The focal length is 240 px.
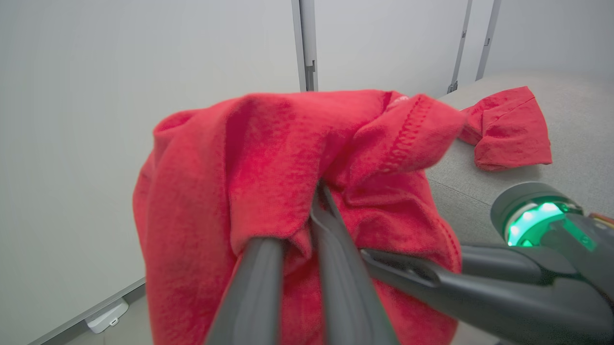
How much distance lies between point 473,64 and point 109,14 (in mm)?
1642

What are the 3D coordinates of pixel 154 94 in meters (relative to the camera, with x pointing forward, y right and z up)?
(0.499, -0.329, 0.169)

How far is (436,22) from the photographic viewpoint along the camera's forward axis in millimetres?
1055

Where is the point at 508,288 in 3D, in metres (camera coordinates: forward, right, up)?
(0.068, 0.060, -0.034)

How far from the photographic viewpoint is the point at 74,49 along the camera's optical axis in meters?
0.391

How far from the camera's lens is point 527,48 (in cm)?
109.2

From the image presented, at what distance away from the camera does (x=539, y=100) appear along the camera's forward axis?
0.624 m

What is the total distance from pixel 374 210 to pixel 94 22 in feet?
1.909

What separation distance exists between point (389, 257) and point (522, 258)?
4.8 cm

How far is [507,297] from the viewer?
67 mm

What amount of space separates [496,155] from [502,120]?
65 mm

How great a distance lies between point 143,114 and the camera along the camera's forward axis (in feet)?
1.642

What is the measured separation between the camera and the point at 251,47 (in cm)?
59.2

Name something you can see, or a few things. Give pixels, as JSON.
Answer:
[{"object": "seat", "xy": [577, 110]}]

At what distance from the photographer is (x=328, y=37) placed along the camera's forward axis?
72.3 cm

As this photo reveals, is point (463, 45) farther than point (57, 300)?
Yes

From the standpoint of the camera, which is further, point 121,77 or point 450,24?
point 450,24

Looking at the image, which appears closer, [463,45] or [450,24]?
[450,24]
